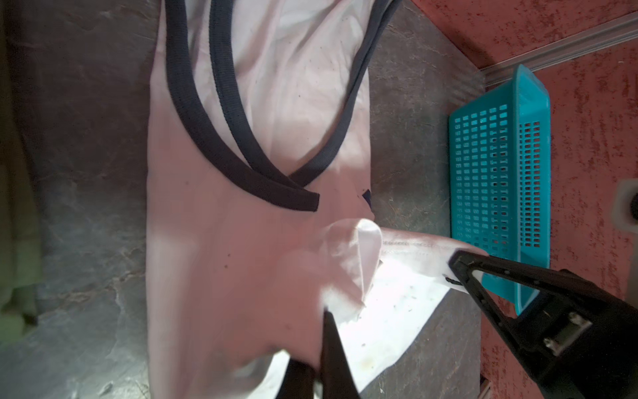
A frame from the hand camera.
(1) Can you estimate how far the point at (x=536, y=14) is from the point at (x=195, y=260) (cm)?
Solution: approx 62.6 centimetres
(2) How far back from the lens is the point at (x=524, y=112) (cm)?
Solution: Its depth is about 47.0 centimetres.
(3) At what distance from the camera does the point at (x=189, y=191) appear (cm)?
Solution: 16.1 centimetres from the camera.
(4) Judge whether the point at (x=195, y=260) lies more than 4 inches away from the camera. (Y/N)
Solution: Y.
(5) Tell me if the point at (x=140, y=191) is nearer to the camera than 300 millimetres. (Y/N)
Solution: Y.
